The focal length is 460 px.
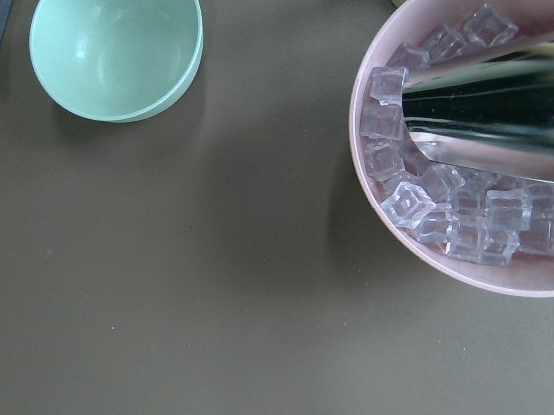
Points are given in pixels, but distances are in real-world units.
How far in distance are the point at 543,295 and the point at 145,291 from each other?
0.28 m

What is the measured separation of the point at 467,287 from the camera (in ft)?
1.16

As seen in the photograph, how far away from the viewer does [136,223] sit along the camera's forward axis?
38.1cm

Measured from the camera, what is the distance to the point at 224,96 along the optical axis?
385 mm

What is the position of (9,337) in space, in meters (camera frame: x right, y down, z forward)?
(-0.225, 0.110, 0.382)

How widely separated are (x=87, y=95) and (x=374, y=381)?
319 mm

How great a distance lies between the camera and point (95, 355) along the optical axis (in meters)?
0.37

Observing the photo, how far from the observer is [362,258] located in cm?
36.2

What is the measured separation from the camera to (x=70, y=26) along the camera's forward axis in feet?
1.20

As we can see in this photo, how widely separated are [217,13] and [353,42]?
12.0cm

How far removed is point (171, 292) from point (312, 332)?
0.12m

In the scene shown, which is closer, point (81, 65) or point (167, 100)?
point (167, 100)

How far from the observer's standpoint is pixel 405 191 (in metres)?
0.29

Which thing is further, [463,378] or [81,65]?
[81,65]

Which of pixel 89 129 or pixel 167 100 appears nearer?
pixel 167 100

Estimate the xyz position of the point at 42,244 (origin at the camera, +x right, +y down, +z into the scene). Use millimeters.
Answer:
(-200, 32, 387)

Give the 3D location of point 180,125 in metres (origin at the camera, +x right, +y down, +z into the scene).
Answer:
(-0.082, -0.070, 0.386)

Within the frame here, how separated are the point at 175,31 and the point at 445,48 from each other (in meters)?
0.21

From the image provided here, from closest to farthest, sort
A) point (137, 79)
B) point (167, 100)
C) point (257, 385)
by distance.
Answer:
point (167, 100) < point (257, 385) < point (137, 79)

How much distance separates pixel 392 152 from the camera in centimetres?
30.8

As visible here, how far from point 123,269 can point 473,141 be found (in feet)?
0.92

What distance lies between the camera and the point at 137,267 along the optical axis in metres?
0.38

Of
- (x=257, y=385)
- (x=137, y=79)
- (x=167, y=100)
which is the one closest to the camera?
(x=167, y=100)
